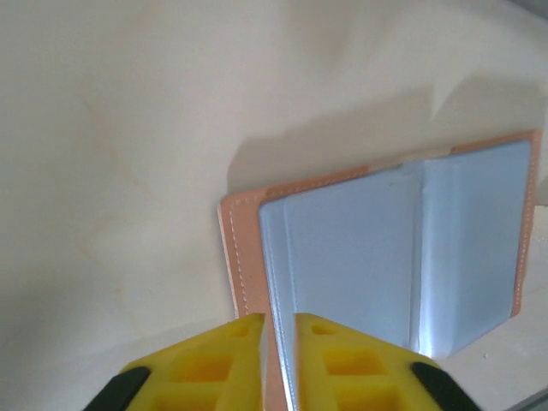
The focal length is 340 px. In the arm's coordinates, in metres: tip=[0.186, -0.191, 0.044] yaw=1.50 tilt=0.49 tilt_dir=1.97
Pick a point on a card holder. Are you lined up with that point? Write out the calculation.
Card holder: pixel (404, 250)
Going straight down, the gripper lands at: (244, 287)
Gap right in the image ≈ 0.069 m
Gap up in the image ≈ 0.003 m
Image right, in the arm's axes = (cos(yaw), sin(yaw)) = (cos(1.50), sin(1.50)) = (0.071, 0.997)
Image up, in the arm's axes = (-sin(yaw), cos(yaw)) = (-0.997, 0.071)
Move = gap right × image right + gap up × image up = 0.069 × (0.071, 0.997) + 0.003 × (-0.997, 0.071) = (0.002, 0.069) m
Goal = tip + move = (0.186, -0.191) + (0.002, 0.069) = (0.188, -0.122) m
Distance to move = √(0.002² + 0.069²) = 0.069 m
Lined up (within 0.02 m)? 0.069 ≥ 0.02, so no
